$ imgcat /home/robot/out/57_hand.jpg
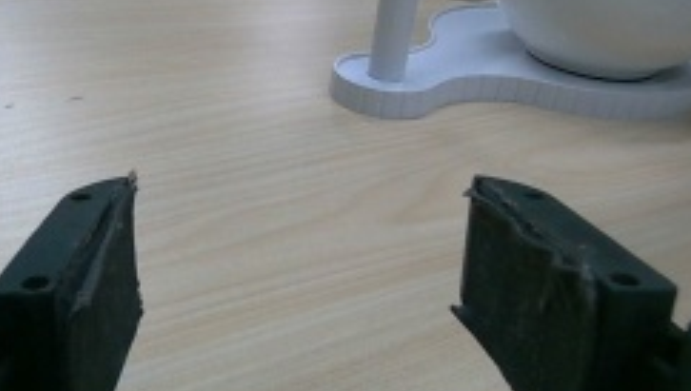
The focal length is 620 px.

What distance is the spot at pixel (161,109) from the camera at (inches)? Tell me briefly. Estimated at 11.9 in.
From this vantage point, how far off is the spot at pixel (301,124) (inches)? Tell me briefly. 12.2 in or so.
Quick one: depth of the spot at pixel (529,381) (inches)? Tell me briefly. 3.5 in.
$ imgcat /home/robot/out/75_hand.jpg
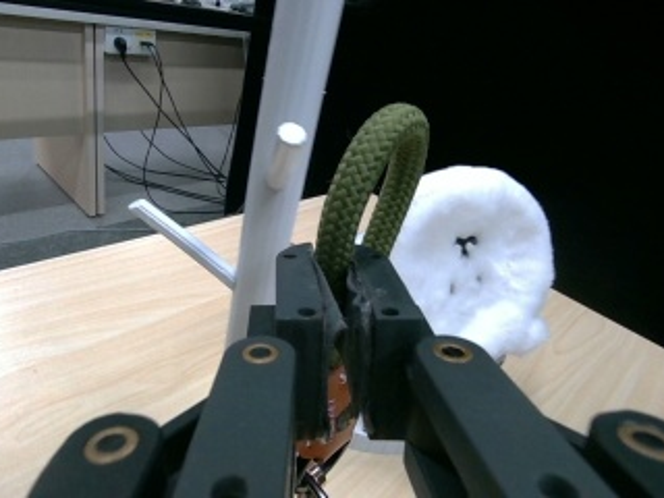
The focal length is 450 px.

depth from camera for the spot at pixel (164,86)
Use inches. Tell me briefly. It's about 60.9 in away.
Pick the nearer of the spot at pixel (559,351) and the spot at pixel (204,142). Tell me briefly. The spot at pixel (559,351) is nearer the lens.
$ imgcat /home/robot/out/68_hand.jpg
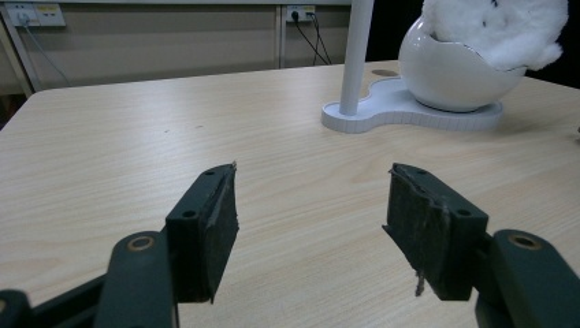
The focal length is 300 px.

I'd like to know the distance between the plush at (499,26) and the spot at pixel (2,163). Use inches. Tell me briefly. 19.2 in or so.
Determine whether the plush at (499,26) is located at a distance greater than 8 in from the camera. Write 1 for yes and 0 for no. 1
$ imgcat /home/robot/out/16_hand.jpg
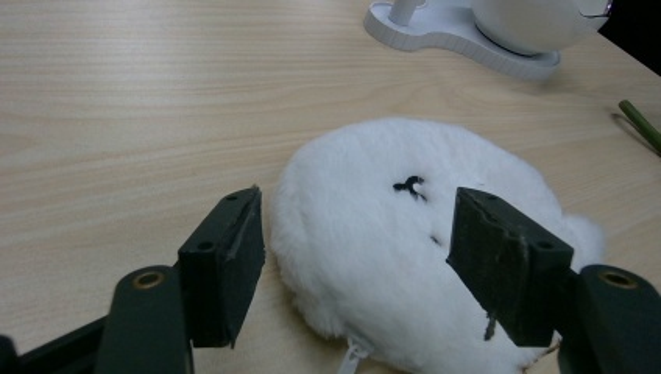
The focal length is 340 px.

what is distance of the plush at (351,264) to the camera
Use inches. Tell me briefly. 5.1 in.
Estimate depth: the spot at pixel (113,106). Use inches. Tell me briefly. I'd estimate 6.6 in.
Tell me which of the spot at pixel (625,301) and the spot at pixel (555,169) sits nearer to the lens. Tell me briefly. The spot at pixel (625,301).
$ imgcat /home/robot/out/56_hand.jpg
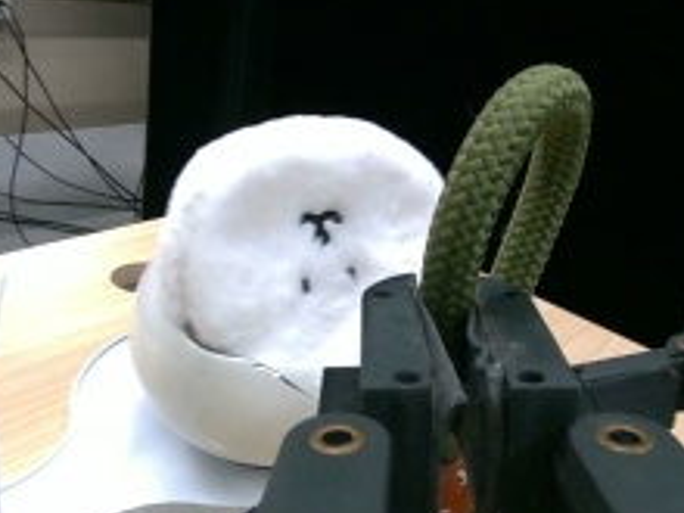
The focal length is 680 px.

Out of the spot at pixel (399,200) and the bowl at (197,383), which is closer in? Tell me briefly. The bowl at (197,383).
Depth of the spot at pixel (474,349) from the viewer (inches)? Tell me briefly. Maybe 3.7 in.
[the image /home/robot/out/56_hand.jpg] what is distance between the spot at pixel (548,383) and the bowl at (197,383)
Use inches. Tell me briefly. Roughly 8.8 in in a straight line.
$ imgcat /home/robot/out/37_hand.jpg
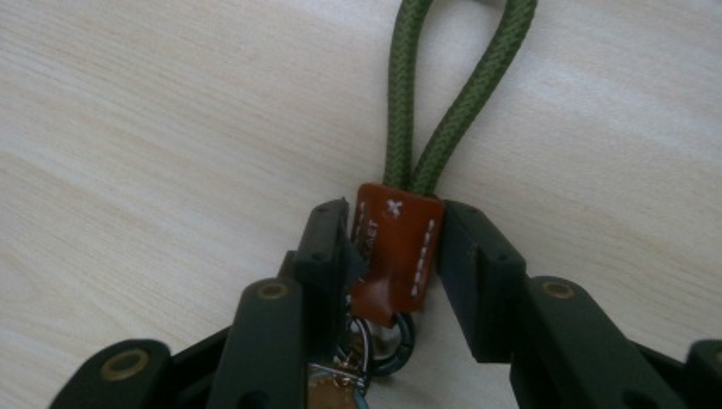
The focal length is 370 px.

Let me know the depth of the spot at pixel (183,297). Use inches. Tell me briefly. Estimated at 5.2 in.
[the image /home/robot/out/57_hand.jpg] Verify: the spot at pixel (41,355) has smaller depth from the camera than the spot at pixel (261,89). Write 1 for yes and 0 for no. 1
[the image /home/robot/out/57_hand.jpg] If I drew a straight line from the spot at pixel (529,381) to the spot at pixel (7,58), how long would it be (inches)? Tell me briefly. Close to 13.7 in.
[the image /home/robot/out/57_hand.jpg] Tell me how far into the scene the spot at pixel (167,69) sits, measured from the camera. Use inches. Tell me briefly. Roughly 13.7 in from the viewpoint.
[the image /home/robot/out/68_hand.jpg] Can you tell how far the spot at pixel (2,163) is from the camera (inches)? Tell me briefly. About 9.6 in.
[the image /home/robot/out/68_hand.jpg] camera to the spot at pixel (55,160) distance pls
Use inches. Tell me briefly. It's 9.9 in away.
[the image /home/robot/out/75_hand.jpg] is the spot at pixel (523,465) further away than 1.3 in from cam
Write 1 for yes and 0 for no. 1
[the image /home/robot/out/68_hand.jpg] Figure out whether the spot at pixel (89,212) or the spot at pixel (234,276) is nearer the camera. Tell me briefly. It's the spot at pixel (234,276).
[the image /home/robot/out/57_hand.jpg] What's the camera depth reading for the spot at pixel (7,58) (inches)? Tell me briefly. 13.2 in or so.
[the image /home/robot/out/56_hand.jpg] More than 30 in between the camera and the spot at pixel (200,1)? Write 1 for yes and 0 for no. 1
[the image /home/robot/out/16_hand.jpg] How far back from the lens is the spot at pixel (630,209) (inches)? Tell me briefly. 9.9 in, roughly.
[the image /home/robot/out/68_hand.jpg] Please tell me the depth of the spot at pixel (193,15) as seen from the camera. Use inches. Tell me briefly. It's about 56.0 in away.
